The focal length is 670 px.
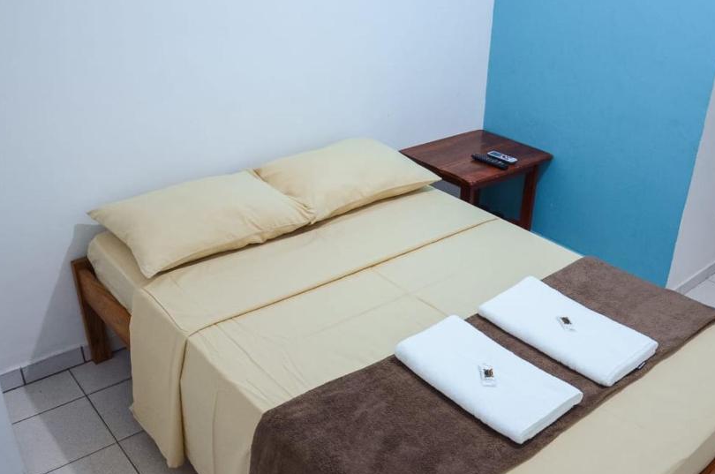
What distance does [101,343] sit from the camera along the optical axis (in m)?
2.69

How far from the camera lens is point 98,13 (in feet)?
7.53

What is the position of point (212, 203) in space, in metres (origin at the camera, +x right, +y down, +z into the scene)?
(-0.51, -0.12, 2.38)

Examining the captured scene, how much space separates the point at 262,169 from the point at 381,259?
0.72 metres

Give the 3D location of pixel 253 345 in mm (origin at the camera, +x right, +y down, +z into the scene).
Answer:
(-295, 310, 1930)

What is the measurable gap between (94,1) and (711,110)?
238 cm

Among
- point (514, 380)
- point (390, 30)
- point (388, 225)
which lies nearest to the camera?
point (514, 380)

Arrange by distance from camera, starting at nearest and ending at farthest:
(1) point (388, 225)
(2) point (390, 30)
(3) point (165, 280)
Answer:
(3) point (165, 280) < (1) point (388, 225) < (2) point (390, 30)

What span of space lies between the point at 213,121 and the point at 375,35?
0.87 metres

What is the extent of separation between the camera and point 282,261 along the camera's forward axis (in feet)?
7.71

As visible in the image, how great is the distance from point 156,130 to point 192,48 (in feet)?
1.09

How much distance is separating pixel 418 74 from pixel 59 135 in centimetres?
167

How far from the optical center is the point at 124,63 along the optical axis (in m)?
2.41

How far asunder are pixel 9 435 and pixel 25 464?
0.25 m

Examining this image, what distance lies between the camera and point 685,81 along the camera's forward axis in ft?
8.93

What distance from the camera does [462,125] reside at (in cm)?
359

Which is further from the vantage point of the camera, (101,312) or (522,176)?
(522,176)

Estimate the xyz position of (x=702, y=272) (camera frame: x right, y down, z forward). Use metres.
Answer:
(1.69, 0.17, 3.22)

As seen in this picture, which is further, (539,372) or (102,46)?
(102,46)

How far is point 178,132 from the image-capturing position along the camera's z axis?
8.62 ft

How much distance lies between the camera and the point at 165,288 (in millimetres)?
2171

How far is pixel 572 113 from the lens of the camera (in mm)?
3191
